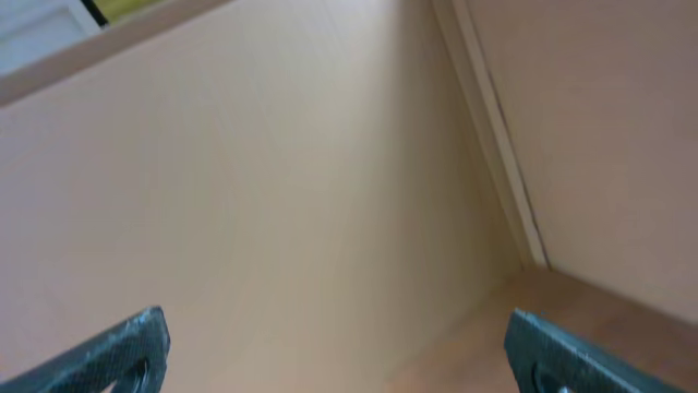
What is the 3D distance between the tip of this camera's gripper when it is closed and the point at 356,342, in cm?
65.5

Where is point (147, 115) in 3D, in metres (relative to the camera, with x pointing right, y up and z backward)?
(-0.287, 0.116, -0.509)

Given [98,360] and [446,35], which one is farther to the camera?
[446,35]

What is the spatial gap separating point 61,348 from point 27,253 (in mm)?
152

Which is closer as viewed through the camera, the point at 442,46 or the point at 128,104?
the point at 128,104

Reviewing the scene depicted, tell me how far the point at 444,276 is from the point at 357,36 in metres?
0.50

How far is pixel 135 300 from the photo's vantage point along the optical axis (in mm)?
546

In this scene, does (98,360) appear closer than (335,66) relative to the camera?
Yes

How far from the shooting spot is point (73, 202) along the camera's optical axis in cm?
49.5

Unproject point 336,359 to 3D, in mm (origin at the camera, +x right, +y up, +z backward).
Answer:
(-18, -321, -689)

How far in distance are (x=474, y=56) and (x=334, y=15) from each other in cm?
27.3

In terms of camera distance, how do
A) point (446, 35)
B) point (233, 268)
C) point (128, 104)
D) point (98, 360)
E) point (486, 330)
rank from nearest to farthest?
point (98, 360), point (128, 104), point (233, 268), point (446, 35), point (486, 330)

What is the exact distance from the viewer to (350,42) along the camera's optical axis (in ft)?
1.94

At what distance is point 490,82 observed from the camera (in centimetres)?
66.1

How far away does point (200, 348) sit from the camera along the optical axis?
593 millimetres

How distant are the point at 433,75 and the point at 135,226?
1.849ft

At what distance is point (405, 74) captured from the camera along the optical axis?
25.05 inches

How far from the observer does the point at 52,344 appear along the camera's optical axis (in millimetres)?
518

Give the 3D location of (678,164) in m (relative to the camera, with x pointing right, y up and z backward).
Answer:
(0.423, 0.039, -0.446)

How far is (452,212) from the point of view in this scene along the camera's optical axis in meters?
0.72

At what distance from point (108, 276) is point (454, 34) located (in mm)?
710

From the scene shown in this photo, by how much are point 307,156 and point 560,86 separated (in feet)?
1.35

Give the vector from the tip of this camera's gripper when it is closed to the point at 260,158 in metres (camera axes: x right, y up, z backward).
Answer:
(-0.139, 0.094, -0.479)

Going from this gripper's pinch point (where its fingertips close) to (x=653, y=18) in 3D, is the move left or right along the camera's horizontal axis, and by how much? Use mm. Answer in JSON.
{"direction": "right", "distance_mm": 342}

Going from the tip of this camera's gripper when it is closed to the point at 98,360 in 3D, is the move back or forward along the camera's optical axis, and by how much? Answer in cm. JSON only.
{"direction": "back", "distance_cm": 2.9}

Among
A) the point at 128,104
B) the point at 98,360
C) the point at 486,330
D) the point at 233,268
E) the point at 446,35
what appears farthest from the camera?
the point at 486,330

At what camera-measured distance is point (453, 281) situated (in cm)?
75.3
